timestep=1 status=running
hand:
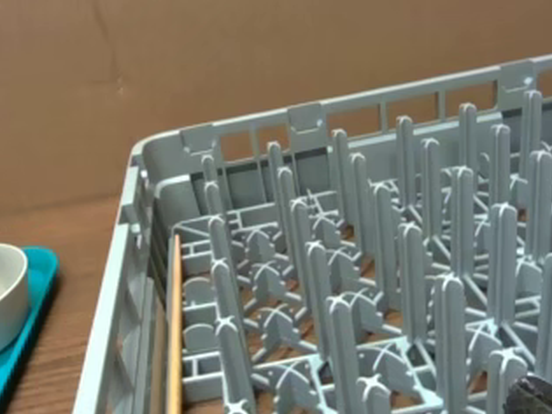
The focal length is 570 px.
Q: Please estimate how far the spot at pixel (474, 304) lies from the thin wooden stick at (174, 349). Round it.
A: about 20 cm
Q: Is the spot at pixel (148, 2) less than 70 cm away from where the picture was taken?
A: yes
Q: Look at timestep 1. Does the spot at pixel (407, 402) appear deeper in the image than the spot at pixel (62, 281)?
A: no
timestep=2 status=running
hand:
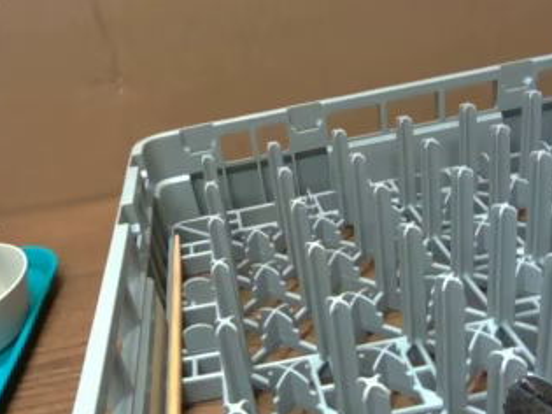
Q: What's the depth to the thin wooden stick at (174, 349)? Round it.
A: about 35 cm
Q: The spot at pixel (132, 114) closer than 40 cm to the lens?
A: no
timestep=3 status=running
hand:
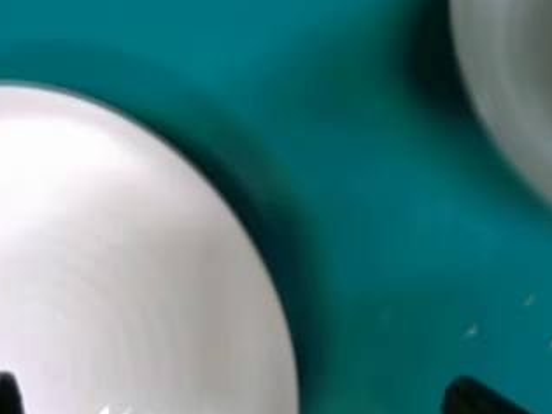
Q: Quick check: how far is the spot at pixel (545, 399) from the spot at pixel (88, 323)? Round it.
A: about 15 cm
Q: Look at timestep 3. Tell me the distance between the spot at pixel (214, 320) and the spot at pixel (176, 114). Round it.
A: about 7 cm
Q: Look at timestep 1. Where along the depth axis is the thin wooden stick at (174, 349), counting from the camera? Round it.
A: about 36 cm
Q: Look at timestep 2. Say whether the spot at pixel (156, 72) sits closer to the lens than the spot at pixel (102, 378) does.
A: no
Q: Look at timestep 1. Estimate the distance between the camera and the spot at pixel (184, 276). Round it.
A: about 46 cm
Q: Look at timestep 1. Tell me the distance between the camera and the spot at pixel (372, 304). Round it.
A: about 38 cm
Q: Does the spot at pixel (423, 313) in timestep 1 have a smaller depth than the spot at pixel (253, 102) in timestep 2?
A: yes
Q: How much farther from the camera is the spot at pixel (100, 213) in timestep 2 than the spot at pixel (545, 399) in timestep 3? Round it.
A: 43 cm
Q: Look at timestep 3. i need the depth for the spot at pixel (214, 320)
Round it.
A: about 18 cm
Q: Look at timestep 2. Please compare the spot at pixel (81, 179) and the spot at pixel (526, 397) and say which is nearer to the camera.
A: the spot at pixel (526, 397)
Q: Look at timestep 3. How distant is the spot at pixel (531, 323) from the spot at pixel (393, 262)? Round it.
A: about 4 cm
